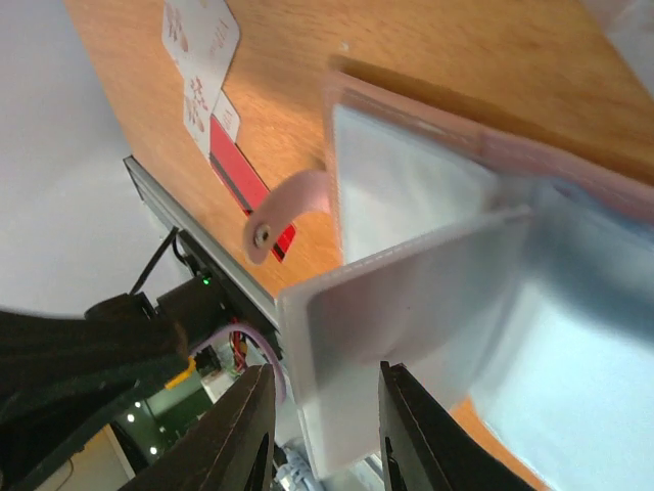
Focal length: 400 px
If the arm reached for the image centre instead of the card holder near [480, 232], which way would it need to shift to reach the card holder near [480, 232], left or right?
right
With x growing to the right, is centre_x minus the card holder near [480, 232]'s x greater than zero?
no
